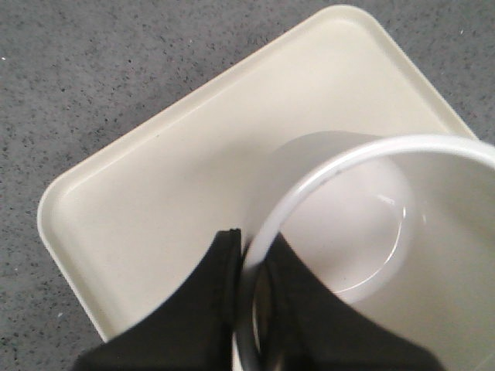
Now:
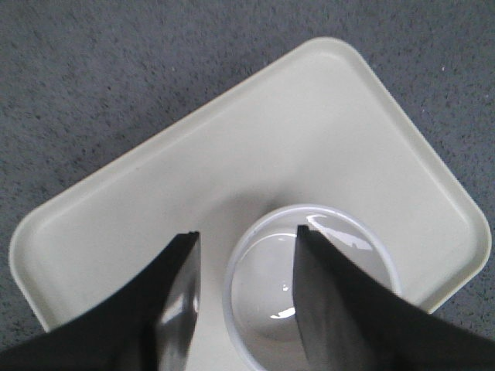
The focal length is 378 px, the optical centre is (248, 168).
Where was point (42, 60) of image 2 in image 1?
[65, 37]
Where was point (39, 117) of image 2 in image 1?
[63, 90]
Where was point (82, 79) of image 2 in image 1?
[103, 53]
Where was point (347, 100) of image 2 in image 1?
[364, 65]
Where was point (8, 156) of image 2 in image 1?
[35, 127]
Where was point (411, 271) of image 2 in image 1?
hidden
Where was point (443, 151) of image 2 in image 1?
[465, 112]
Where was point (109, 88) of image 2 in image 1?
[129, 61]
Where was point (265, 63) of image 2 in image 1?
[281, 32]
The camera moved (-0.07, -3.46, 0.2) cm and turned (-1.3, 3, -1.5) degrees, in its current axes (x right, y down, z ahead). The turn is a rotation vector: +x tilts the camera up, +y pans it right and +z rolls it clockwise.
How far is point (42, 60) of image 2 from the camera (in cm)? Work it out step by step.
Match in image 1: (65, 37)
Lens distortion: small
Without the rotation = (65, 37) rotated by (1.3, -3, 1.5) degrees = (42, 18)
Parallax in y = 18 - 60 = -42 px
Pixels from centre = 18 - 168 = -150 px
Depth = (focal length · move down - pixels from centre · move ahead) / parallax = (378 · (-3.46) - (-150) · 0.2) / (-42) = (-1307.88 - (-30)) / (-42) = -1277.88 / (-42) = 30.4 cm
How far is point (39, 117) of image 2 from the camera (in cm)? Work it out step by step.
Match in image 1: (63, 90)
Lens distortion: small
Without the rotation = (63, 90) rotated by (1.3, -3, 1.5) degrees = (39, 73)
Parallax in y = 73 - 117 = -44 px
Pixels from centre = 73 - 168 = -95 px
Depth = (focal length · move down - pixels from centre · move ahead) / parallax = (378 · (-3.46) - (-95) · 0.2) / (-44) = (-1307.88 - (-19)) / (-44) = -1288.88 / (-44) = 29.3 cm
